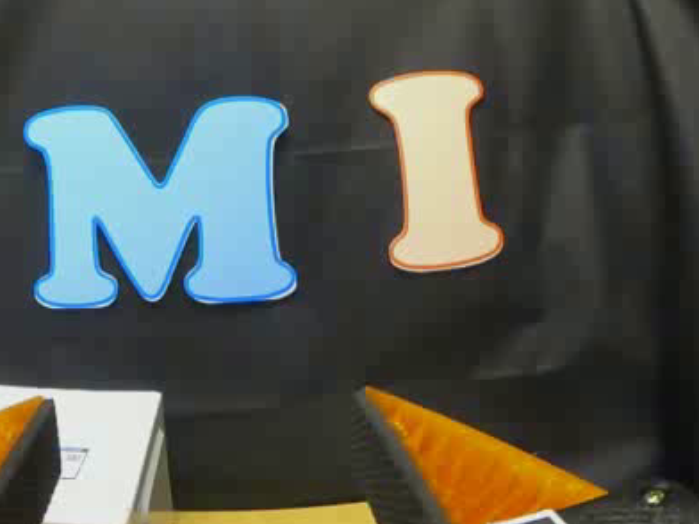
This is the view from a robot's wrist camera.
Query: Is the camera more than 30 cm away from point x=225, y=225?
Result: yes
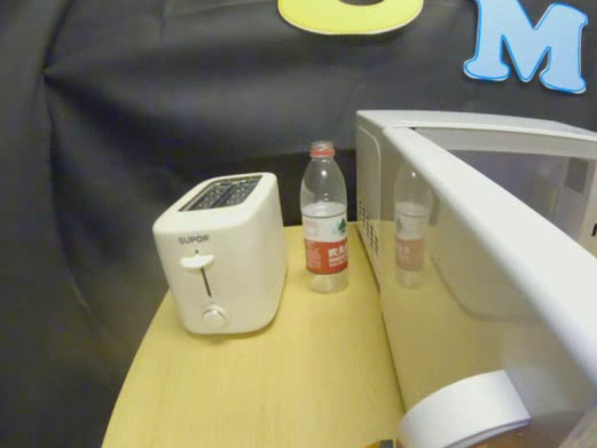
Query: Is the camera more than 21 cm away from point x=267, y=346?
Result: yes
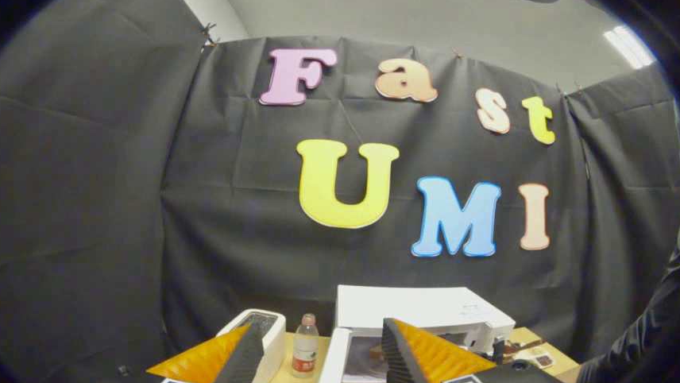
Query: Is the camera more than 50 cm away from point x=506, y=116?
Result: yes
